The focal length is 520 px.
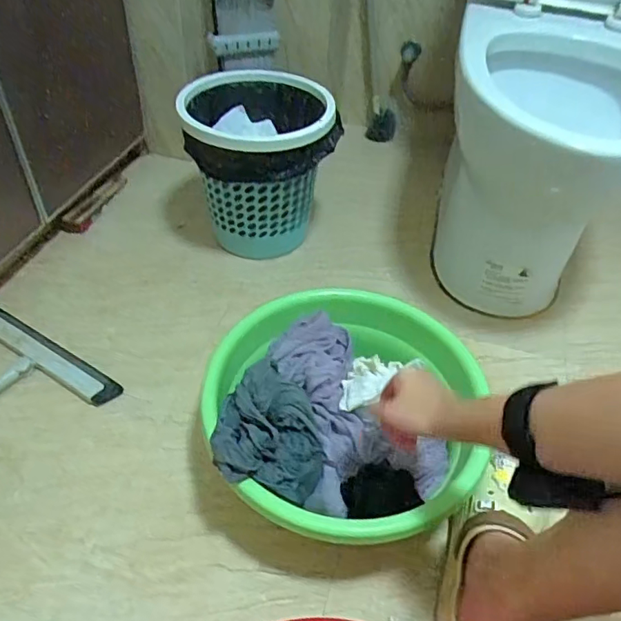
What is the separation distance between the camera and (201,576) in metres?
0.623

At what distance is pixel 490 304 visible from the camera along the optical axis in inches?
36.49

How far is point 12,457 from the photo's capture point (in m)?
0.704

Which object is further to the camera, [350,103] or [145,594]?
[350,103]

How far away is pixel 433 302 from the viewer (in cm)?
95.3

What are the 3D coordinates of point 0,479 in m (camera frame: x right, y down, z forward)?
(-0.405, 0.221, 0.681)

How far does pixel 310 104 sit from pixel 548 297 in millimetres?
557

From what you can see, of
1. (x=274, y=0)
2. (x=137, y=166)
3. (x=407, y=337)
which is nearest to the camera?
(x=407, y=337)

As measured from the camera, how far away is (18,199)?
0.914 meters

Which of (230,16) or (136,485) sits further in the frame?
(230,16)

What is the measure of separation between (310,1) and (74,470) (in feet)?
3.047

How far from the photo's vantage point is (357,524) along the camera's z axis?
549mm

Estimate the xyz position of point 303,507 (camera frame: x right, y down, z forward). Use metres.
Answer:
(-0.008, 0.215, 0.569)

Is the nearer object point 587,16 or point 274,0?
point 587,16

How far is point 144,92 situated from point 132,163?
5.94 inches

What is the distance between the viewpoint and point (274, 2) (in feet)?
3.277

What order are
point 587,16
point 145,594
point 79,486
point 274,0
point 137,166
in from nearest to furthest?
point 145,594
point 79,486
point 587,16
point 274,0
point 137,166

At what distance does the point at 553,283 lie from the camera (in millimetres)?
885

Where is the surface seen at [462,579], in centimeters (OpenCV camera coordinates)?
(17.2, 30.5, 59.2)

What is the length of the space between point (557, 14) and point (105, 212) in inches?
35.57

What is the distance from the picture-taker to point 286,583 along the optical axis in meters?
0.624

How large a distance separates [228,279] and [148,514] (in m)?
0.426

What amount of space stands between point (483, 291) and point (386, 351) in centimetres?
23.8
